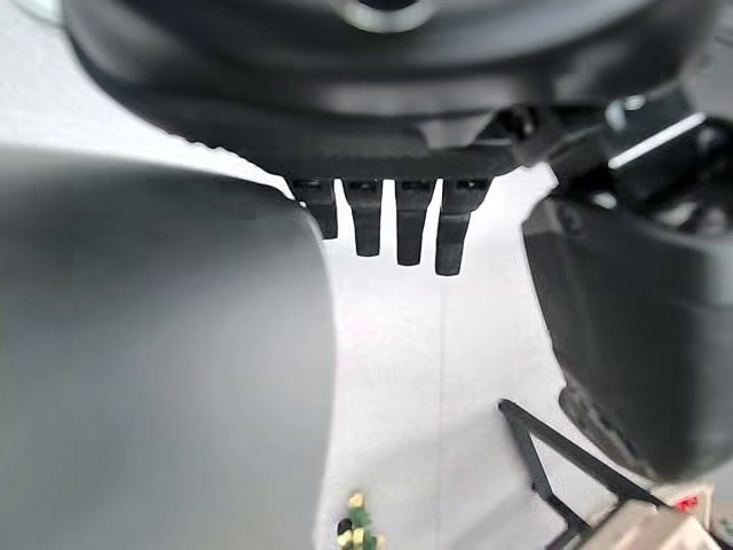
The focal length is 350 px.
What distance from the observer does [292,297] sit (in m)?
0.085

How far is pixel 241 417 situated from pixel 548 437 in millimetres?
816

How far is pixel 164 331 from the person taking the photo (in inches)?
2.58

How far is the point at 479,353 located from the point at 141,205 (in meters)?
0.743

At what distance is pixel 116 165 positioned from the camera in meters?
0.075

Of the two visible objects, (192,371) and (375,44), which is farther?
(192,371)

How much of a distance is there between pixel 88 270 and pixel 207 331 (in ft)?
0.073

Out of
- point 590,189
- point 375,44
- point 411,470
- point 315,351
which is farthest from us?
point 411,470

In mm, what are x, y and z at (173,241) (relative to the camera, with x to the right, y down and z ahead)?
(-43, -10, 72)

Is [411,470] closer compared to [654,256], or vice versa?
[654,256]

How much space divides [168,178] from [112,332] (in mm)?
37

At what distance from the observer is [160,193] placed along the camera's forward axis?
0.075 meters

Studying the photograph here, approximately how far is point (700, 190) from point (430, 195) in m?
0.055

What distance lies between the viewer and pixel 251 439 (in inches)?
2.93

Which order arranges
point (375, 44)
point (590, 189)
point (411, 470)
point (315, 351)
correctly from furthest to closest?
point (411, 470) > point (315, 351) > point (590, 189) > point (375, 44)

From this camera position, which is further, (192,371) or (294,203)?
(294,203)

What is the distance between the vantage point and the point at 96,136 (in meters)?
0.450

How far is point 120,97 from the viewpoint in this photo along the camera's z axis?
5.4 cm

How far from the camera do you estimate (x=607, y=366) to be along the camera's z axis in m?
0.077

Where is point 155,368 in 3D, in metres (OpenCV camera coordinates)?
(-0.042, 0.015, 0.064)

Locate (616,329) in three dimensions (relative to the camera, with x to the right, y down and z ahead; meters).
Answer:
(0.048, 0.009, 0.072)

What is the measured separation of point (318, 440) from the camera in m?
0.090

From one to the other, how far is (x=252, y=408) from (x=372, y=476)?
2.317 feet
